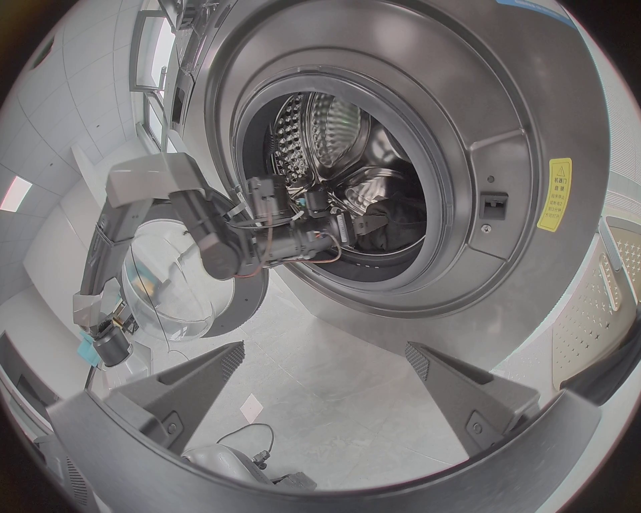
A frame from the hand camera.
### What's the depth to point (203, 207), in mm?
196 mm, roughly.

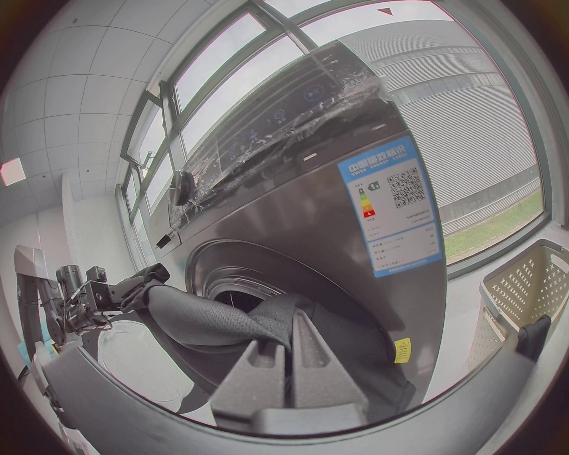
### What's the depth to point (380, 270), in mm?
128 mm, roughly.

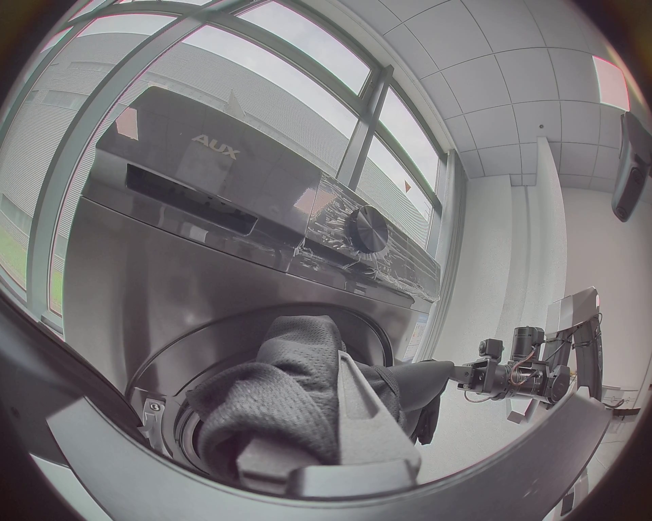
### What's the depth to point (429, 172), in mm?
1834 mm, roughly.

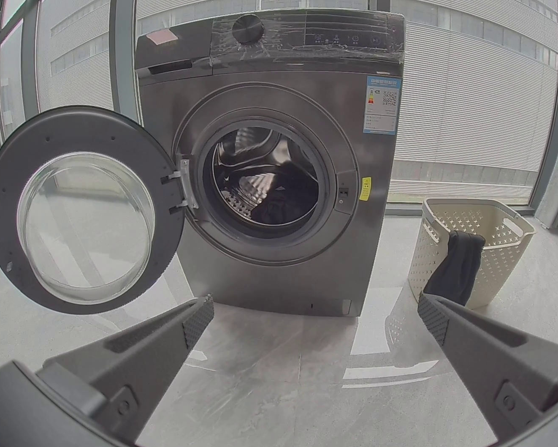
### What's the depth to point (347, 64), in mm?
314 mm, roughly.

